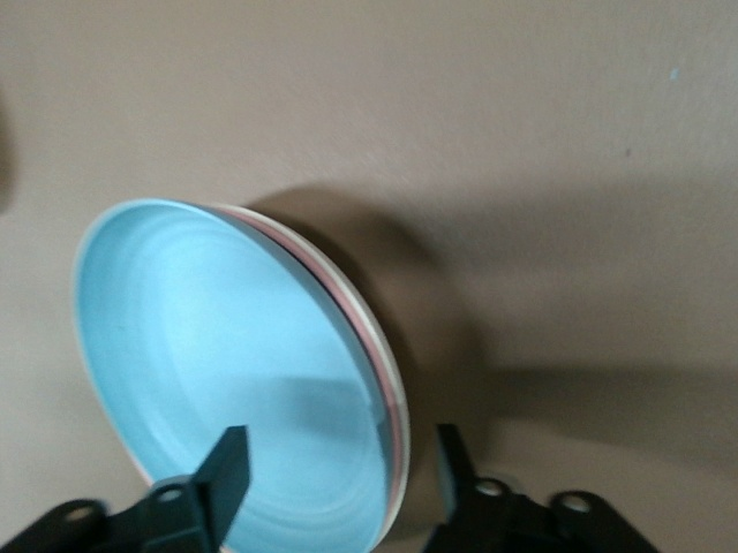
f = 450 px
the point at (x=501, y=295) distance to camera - 17 centimeters
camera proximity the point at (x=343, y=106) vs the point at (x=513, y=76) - The point at (x=513, y=76)
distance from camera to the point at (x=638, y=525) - 16 centimeters
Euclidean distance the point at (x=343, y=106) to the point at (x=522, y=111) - 7 centimeters
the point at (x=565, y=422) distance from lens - 17 centimeters
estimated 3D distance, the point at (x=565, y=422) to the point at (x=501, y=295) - 5 centimeters
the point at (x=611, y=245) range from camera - 15 centimeters
